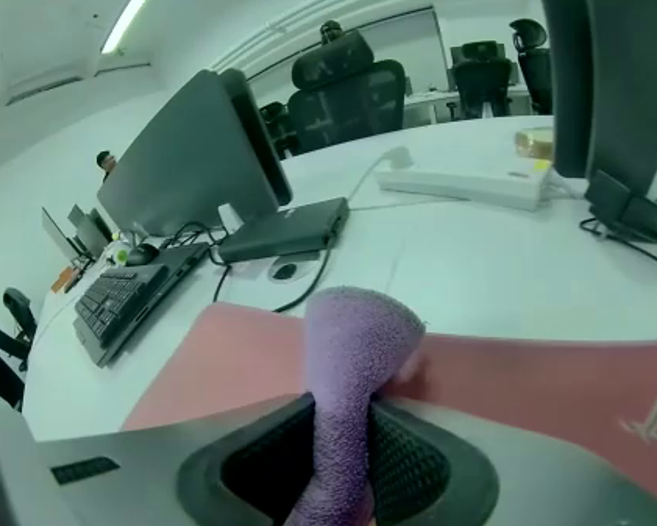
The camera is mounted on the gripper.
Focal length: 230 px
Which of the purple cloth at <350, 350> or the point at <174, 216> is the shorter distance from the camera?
The purple cloth at <350, 350>.

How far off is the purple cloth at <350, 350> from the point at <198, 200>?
Around 0.451 m.

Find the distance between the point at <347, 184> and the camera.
Around 0.436 m.

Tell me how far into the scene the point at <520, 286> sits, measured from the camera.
Around 0.143 m.

